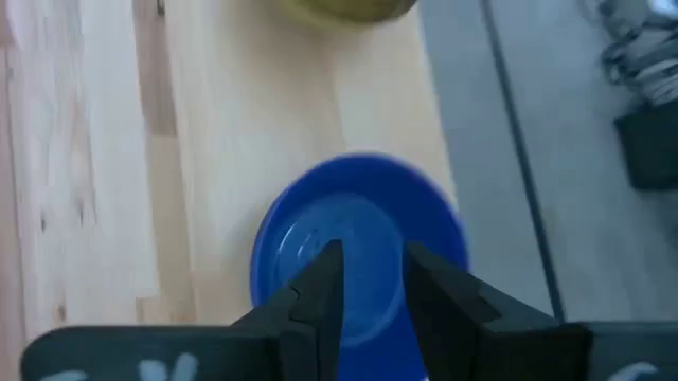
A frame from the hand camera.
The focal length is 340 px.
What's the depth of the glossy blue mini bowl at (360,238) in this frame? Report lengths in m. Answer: The glossy blue mini bowl at (360,238) sits about 0.211m away.
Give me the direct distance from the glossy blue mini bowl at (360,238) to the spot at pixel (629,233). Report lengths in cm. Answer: The distance is about 204.3cm.
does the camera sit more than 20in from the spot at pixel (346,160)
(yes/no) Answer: no
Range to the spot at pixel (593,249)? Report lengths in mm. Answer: Around 1552mm.
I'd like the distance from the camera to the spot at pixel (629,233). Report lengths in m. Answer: Maybe 1.678m.
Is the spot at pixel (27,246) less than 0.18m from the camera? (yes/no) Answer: no
